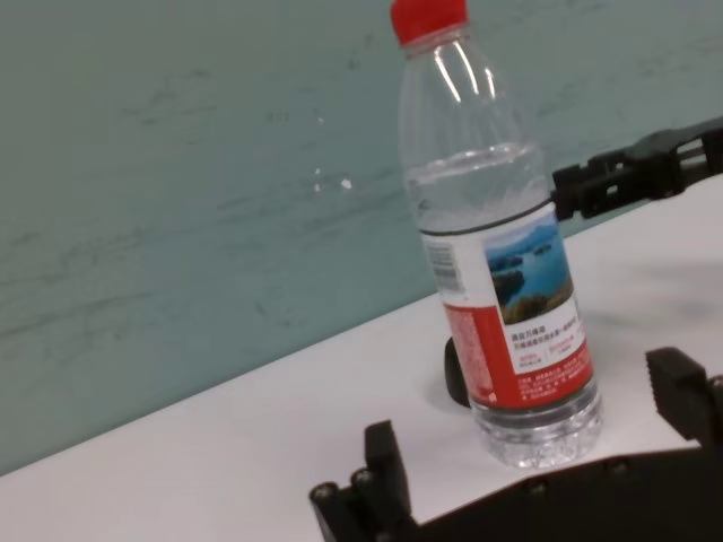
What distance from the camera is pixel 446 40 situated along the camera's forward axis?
0.953 ft

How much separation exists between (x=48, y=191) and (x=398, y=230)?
286mm

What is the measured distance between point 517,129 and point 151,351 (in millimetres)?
370

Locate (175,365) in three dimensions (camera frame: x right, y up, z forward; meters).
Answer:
(-0.159, -0.067, 0.559)

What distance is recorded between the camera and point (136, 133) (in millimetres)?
520

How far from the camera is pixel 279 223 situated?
572 mm

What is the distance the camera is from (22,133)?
0.491 metres

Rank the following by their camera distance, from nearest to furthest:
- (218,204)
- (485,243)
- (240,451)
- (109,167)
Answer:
(485,243) → (240,451) → (109,167) → (218,204)

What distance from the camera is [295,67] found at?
0.556 meters

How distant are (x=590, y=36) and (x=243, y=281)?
1.330 feet

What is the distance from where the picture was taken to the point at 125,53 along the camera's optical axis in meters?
0.508

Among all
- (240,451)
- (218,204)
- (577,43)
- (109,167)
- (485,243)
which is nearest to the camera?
(485,243)

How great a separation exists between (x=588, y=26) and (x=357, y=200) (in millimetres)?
285

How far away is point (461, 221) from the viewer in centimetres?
29.6

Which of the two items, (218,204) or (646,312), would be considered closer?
(646,312)

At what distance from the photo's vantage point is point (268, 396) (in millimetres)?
518

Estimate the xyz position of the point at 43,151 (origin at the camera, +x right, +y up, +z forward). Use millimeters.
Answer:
(-237, 96, 498)

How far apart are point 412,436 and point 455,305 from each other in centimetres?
11.5

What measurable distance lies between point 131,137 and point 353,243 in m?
0.199

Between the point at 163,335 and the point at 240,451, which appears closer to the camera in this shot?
the point at 240,451

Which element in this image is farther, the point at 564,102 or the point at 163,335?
the point at 564,102

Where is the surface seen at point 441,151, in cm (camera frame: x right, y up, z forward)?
(3.1, 5.7, 29.4)

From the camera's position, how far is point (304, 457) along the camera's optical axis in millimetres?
412
